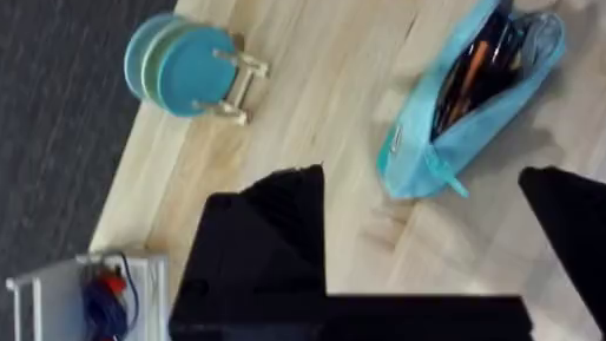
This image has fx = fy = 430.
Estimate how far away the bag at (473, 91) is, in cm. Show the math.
True size ≈ 21.9 cm
Edges: (402, 198), (527, 13)
Apparent size = √((527 - 402)² + (198 - 13)²) = 223 px
Distance = focal length × true size / apparent size = 430 × 21.9 / 223 = 42.2 cm
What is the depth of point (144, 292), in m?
0.584
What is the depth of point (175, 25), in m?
0.474
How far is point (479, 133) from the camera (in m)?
0.414
